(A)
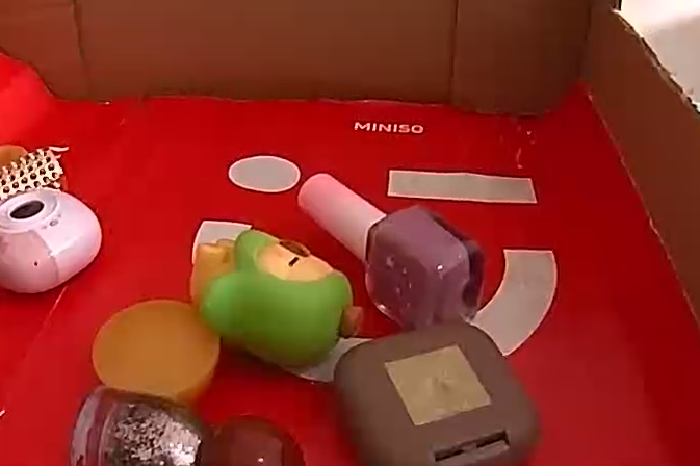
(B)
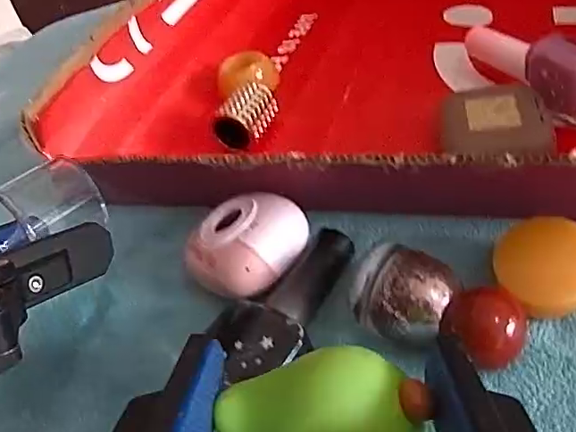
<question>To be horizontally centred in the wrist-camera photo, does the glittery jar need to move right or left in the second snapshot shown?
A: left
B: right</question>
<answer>A</answer>
